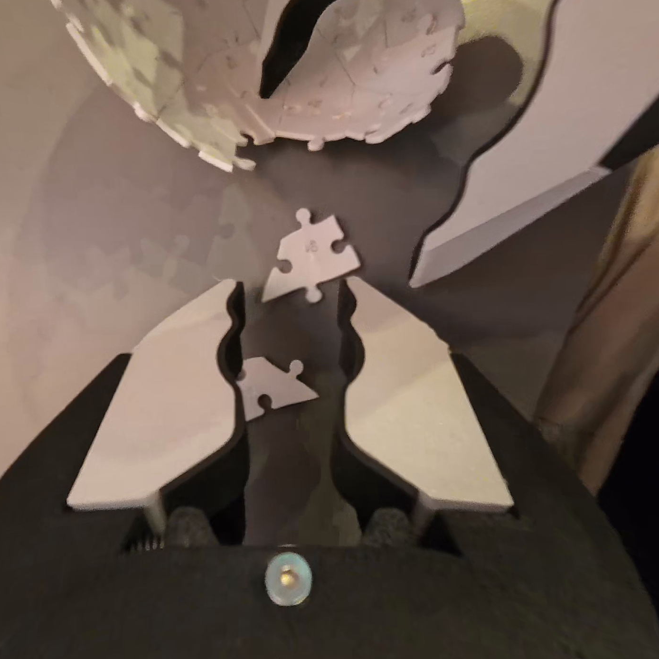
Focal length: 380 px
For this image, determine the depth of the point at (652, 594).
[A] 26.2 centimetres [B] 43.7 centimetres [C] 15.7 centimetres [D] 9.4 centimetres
[C] 15.7 centimetres
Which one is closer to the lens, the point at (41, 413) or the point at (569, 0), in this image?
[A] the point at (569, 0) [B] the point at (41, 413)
[A] the point at (569, 0)
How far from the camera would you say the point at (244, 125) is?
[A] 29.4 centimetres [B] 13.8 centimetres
[B] 13.8 centimetres
